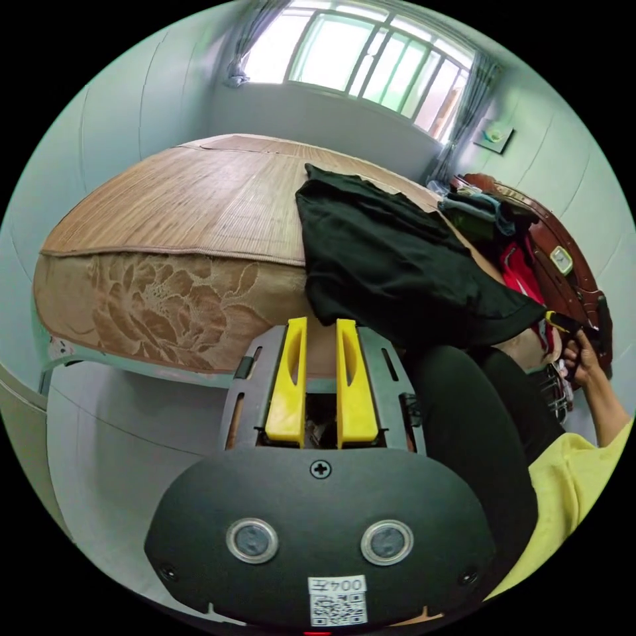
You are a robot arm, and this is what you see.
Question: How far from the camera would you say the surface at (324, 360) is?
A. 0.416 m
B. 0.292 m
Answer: B. 0.292 m

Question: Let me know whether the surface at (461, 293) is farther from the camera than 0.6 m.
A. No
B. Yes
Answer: A. No

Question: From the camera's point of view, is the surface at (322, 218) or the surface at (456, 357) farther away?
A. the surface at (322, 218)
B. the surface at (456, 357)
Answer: A. the surface at (322, 218)

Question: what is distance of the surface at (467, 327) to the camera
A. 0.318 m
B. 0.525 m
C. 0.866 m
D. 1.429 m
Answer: A. 0.318 m

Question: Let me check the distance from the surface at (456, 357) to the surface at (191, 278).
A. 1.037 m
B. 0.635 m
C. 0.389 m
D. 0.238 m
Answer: C. 0.389 m

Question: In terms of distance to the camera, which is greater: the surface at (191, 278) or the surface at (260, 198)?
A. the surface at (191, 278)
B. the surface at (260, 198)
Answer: B. the surface at (260, 198)

